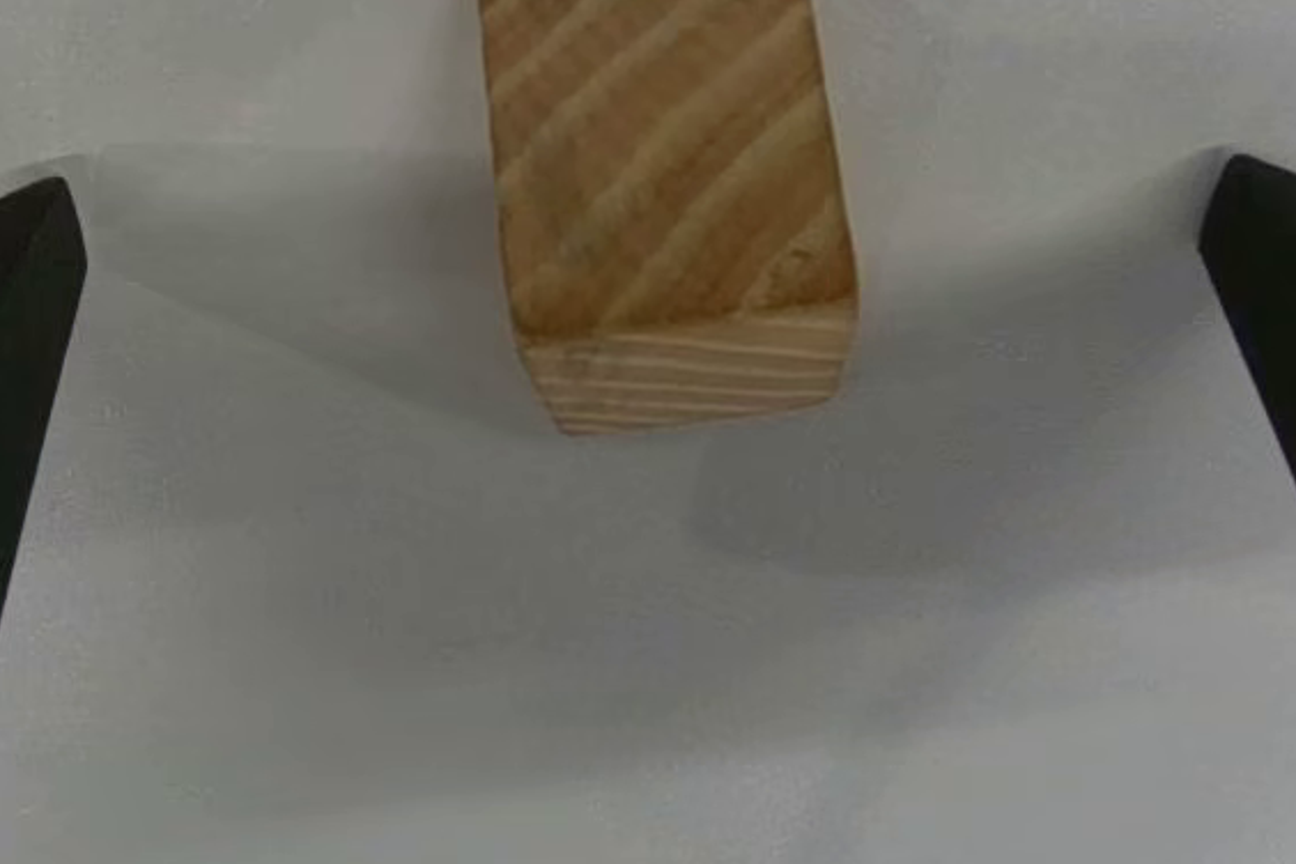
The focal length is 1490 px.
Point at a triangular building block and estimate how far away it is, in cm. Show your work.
Pixel: (660, 152)
Opposite edges: (494, 185), (835, 134)
Span in pixels = sqrt((835 - 494)**2 + (185 - 134)**2) = 345 px
True span ~ 2.5 cm
Depth = focal length * true span / span in pixels = 1490 * 2.5 / 345 = 10.8 cm
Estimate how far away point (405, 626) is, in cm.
15.0
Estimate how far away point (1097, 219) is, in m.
0.13
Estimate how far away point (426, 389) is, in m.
0.14
